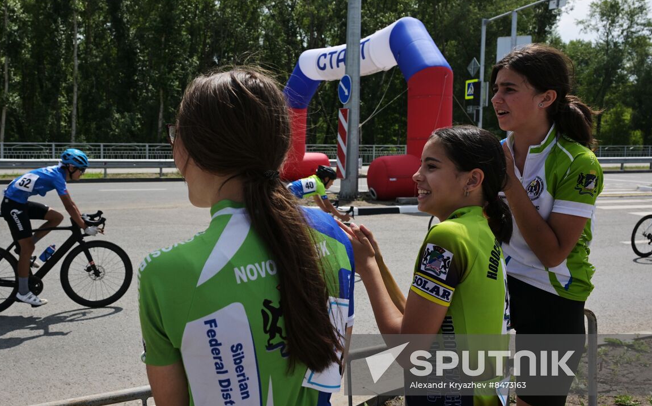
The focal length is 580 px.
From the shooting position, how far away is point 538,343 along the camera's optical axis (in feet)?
7.90

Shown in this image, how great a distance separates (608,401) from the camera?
12.4 ft

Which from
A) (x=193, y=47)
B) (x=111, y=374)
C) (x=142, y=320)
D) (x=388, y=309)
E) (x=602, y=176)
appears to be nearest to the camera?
(x=142, y=320)

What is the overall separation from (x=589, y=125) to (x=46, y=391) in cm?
403

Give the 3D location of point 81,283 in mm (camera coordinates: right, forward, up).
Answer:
(-2708, 6402, -900)

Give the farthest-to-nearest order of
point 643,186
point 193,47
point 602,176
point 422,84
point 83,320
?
point 193,47
point 643,186
point 422,84
point 83,320
point 602,176

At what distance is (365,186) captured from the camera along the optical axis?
20.0m

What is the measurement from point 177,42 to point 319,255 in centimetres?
3810

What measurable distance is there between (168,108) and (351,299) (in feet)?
124

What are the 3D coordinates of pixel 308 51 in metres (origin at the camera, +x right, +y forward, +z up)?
(-0.54, 17.37, 4.52)

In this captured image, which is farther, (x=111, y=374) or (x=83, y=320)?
(x=83, y=320)

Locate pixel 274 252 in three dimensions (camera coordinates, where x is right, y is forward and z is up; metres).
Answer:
(-0.11, 1.25, -0.11)

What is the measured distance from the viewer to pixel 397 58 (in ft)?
48.4

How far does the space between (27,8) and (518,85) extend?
129 feet

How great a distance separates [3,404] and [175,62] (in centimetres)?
3525

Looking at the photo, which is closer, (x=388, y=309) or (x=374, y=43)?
(x=388, y=309)

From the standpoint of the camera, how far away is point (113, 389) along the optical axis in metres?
4.32

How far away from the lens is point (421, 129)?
14.1m

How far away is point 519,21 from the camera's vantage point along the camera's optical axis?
44.1 m

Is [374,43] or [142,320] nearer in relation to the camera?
[142,320]

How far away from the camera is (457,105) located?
1716 inches

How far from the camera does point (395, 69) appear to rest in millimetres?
40758

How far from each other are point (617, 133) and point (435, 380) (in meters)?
63.1
